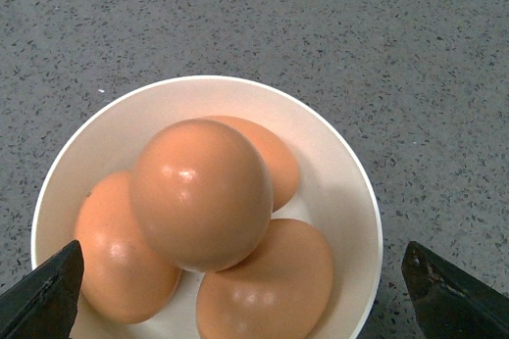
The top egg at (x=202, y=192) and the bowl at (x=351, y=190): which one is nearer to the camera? That's the top egg.
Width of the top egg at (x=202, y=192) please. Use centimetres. It measures about 3.9 cm.
